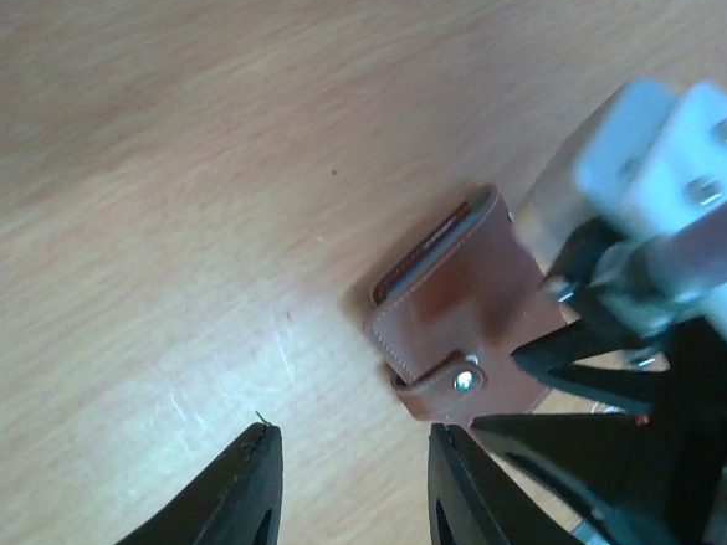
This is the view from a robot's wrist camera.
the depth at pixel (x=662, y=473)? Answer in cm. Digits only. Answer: 10.9
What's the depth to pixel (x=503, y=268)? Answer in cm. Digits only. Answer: 20.8
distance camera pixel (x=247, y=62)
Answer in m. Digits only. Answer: 0.154
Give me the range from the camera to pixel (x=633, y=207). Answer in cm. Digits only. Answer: 8.8
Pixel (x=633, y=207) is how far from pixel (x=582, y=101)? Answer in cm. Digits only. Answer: 15.7
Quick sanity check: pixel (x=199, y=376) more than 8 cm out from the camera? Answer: Yes.
